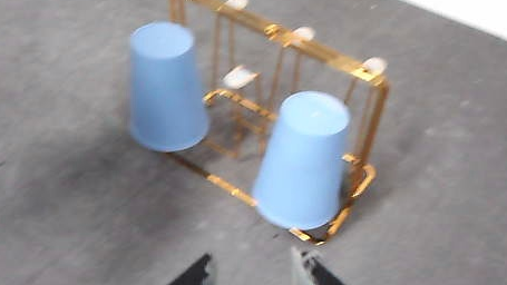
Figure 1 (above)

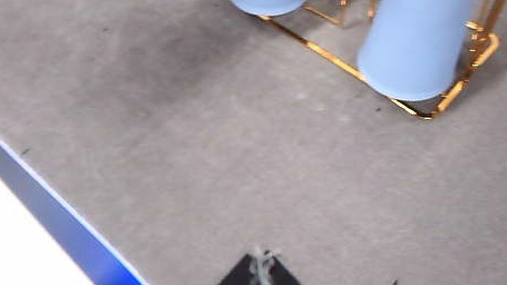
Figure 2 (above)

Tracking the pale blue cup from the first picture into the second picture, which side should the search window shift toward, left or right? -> Right
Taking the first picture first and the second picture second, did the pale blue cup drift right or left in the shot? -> Right
